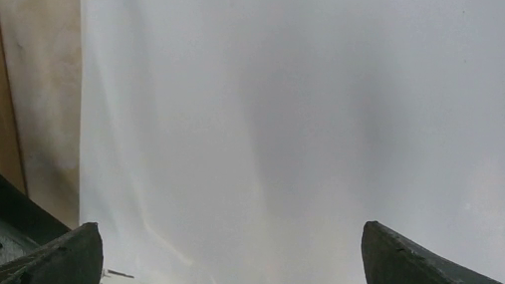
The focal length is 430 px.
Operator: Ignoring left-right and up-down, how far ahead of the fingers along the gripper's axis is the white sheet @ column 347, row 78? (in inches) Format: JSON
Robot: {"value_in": 4.9}
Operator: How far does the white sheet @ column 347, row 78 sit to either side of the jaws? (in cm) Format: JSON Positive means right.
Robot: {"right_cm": 6.5}
